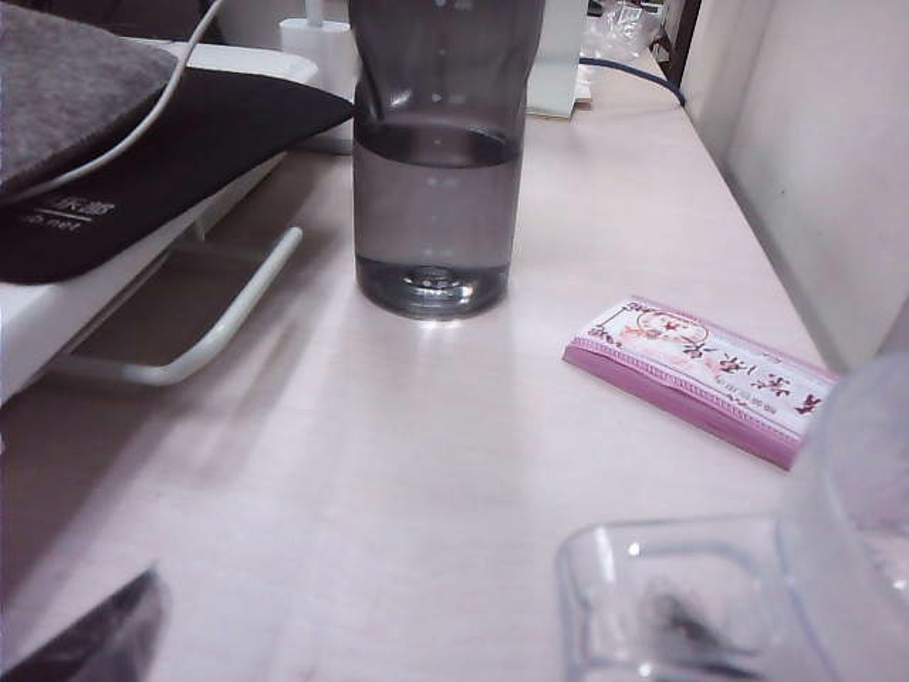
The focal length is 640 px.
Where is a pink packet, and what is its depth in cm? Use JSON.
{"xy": [699, 377], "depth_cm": 24.1}
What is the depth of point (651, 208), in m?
0.399
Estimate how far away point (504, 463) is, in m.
0.210
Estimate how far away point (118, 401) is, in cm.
21.9
